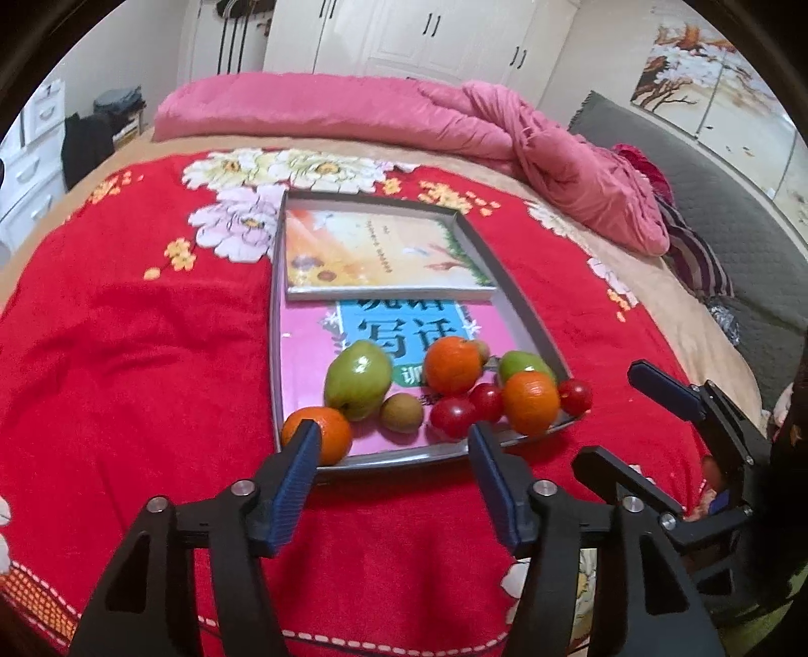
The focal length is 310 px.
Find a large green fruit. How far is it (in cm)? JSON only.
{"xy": [358, 379], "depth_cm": 17.3}
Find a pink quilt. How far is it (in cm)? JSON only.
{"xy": [404, 111], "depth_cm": 58.9}
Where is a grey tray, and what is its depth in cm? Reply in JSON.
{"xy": [525, 309], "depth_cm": 28.5}
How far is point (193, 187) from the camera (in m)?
0.30
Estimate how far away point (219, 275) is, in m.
0.23
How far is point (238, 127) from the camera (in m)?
0.48
